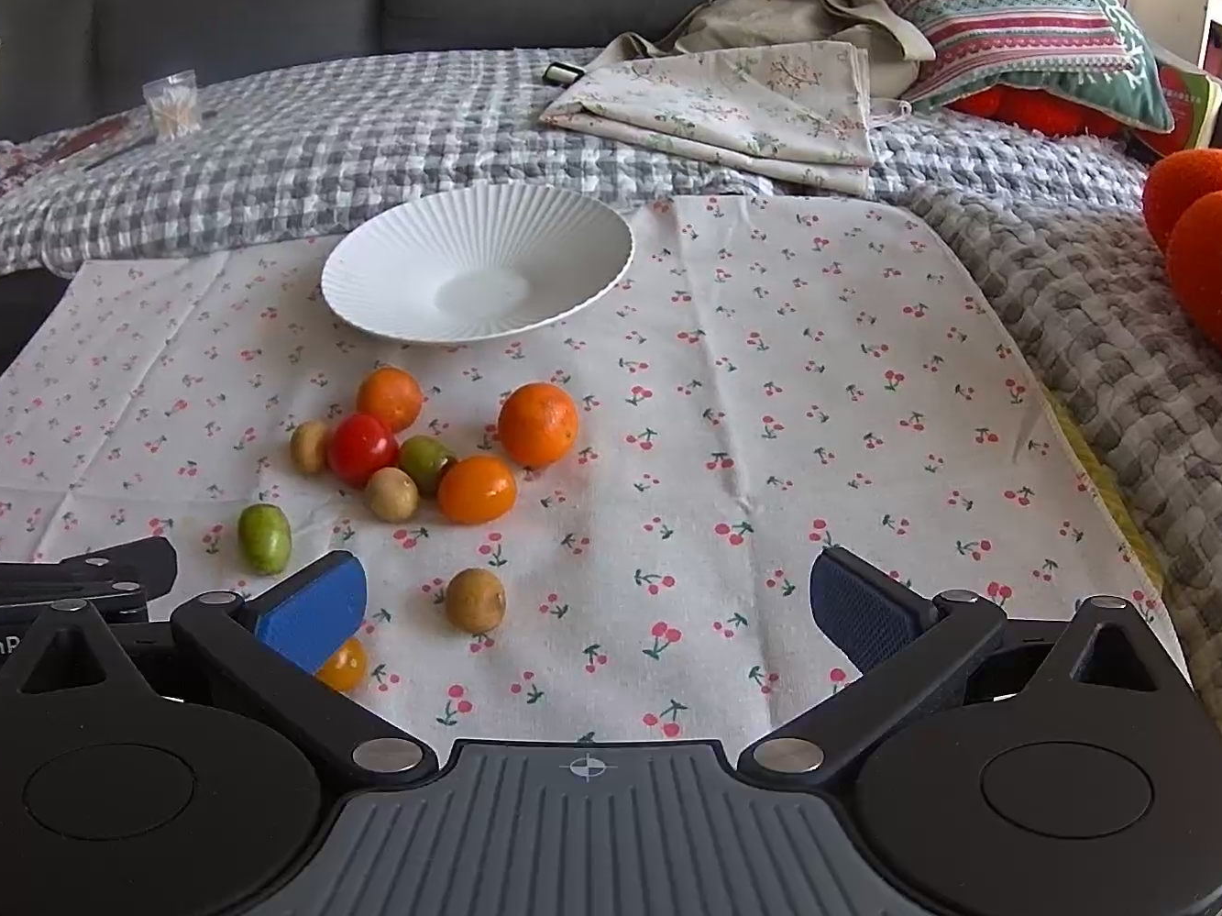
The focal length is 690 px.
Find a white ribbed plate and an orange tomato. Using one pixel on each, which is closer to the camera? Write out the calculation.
White ribbed plate: pixel (494, 259), depth ≈ 51.1 cm
Orange tomato: pixel (478, 487), depth ≈ 32.0 cm
Depths: 32.0 < 51.1
Closer: orange tomato
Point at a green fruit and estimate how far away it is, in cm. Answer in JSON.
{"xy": [265, 536], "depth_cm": 29.5}
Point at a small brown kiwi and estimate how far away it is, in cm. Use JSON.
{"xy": [474, 595], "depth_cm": 27.4}
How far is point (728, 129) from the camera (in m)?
0.587
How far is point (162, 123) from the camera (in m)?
0.678
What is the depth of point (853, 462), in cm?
34.2
